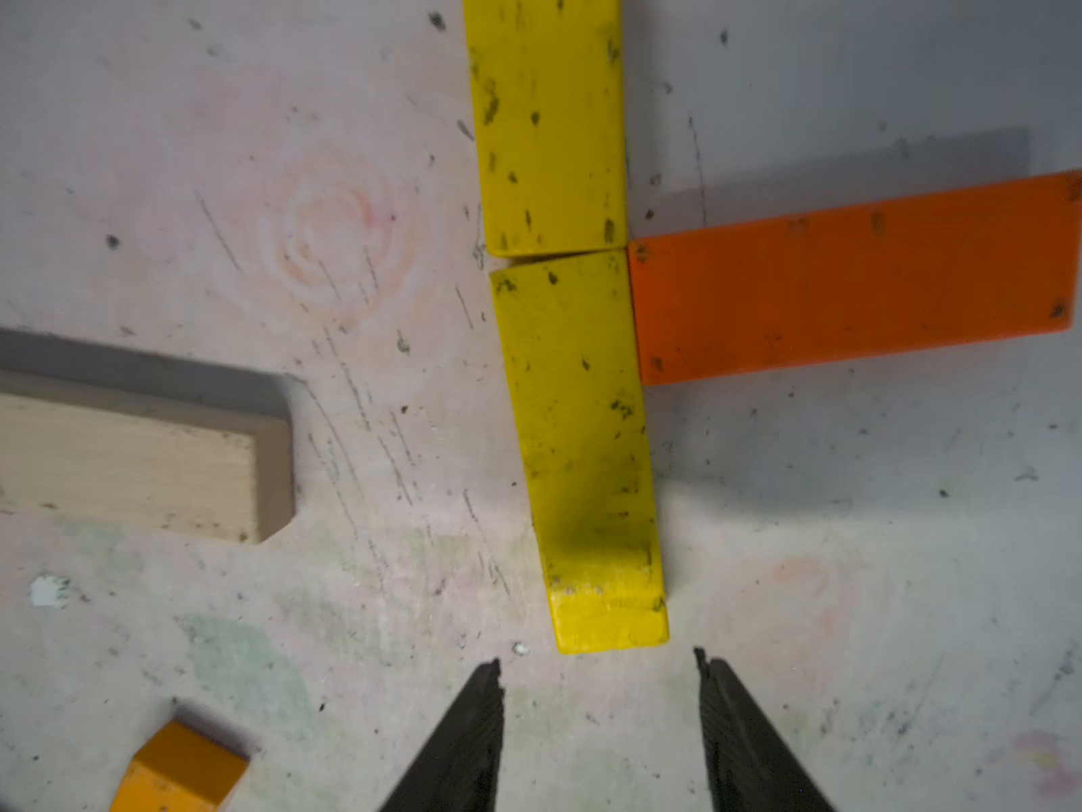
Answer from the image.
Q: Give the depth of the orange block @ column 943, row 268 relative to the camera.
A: 3.6 inches.
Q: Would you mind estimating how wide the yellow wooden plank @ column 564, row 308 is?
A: 1.1 inches.
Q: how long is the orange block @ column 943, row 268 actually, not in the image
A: 3.4 inches.
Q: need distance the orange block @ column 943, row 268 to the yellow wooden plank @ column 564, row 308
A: 3.0 inches.
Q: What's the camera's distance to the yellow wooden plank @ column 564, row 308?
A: 3.9 inches.
